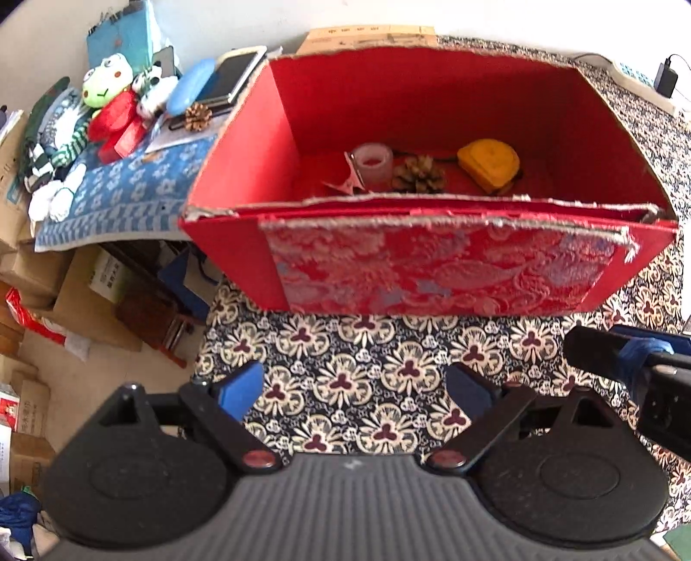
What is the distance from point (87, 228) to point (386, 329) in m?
0.497

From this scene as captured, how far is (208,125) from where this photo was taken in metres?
0.416

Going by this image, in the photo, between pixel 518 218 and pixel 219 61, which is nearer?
pixel 518 218

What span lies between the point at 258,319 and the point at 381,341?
0.101 m

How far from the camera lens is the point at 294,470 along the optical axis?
0.182ft

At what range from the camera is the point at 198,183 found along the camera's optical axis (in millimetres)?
155

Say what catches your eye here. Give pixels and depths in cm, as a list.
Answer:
- floral-patterned worktop (367, 389): 21.8 cm
- open red cardboard box (432, 268): 16.8 cm

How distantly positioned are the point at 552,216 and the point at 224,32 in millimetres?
727

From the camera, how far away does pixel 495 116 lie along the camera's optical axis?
25.8 cm

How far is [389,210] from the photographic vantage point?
130 mm

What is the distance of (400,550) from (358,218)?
11.8 centimetres

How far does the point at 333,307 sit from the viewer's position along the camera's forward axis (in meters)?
0.223

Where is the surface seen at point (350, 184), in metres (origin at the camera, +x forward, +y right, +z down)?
(0.275, -0.005, -0.090)

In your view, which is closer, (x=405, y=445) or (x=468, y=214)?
(x=468, y=214)

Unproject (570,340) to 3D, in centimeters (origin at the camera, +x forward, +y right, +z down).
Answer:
(11.2, 9.0, 2.3)

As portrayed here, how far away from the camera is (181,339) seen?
3.256ft

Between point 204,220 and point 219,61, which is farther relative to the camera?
point 219,61

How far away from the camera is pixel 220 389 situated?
0.093m
